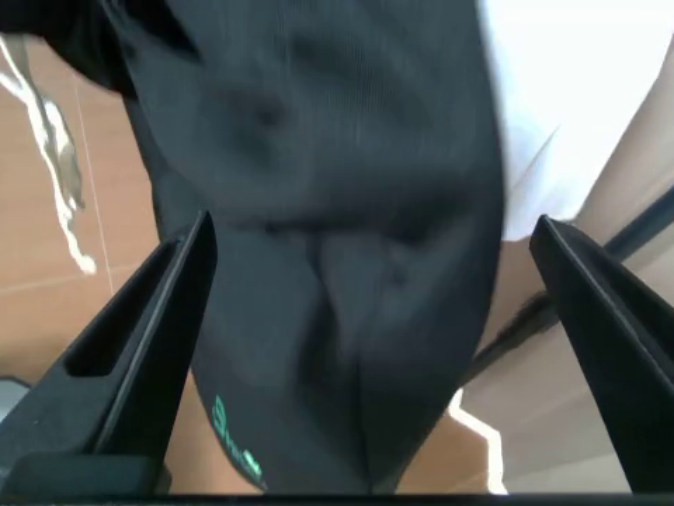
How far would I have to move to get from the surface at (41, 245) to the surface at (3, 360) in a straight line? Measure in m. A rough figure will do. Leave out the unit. 0.33
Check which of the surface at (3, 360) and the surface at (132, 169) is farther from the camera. surface at (132, 169)
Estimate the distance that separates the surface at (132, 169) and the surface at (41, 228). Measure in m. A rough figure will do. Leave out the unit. 0.34
